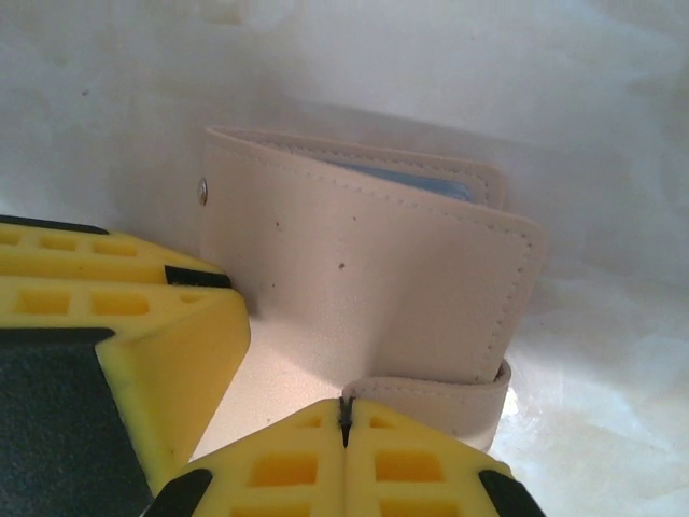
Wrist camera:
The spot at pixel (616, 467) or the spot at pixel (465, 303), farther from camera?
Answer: the spot at pixel (616, 467)
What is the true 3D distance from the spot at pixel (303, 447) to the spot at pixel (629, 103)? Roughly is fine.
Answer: 9 centimetres
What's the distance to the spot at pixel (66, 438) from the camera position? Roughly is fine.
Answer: 7 centimetres
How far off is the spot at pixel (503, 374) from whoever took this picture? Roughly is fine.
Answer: 9 centimetres
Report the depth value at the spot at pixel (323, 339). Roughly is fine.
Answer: 10 centimetres
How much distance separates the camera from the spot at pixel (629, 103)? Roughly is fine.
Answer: 8 centimetres
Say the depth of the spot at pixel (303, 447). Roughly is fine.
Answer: 7 centimetres
